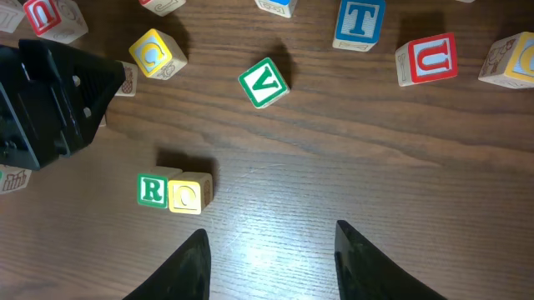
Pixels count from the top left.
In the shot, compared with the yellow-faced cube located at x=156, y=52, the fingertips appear lower.
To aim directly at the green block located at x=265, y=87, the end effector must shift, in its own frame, up.
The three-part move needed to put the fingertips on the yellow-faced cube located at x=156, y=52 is 0.090 metres to the left, 0.051 metres up and 0.162 metres forward.
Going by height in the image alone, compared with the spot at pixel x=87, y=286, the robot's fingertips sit higher.
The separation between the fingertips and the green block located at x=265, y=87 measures 0.142 metres.
